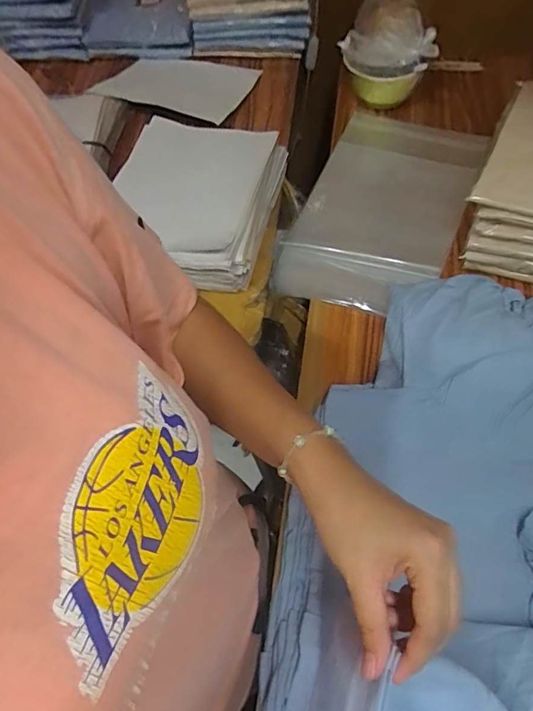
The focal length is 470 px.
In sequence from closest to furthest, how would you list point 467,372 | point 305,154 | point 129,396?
point 129,396
point 467,372
point 305,154

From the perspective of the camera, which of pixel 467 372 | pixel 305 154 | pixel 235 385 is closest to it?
pixel 235 385

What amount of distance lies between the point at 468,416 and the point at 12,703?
435mm

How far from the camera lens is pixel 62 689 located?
171 millimetres

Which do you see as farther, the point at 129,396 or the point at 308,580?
the point at 308,580

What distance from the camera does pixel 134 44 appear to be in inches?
42.77

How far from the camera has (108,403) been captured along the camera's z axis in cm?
20.2

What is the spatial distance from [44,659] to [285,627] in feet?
0.956

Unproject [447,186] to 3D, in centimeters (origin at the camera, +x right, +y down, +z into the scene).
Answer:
(28.2, -25.3, 75.7)

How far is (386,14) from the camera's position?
2.493 feet

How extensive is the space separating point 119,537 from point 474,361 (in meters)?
0.409

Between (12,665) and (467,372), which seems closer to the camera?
(12,665)

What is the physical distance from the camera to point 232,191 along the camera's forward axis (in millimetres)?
771

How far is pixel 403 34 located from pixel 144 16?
0.555m

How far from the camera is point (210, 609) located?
30.4 cm

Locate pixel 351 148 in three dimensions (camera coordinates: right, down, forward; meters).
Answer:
(0.146, -0.337, 0.842)

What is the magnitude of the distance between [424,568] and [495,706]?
133mm

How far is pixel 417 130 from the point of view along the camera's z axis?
2.728 ft

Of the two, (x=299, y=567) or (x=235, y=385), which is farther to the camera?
(x=299, y=567)

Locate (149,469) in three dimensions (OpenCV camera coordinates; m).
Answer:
(-0.052, 0.052, 0.206)

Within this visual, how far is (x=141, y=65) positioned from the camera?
1097 millimetres

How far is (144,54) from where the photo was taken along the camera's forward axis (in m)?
1.089

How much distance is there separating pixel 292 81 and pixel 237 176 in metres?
0.383
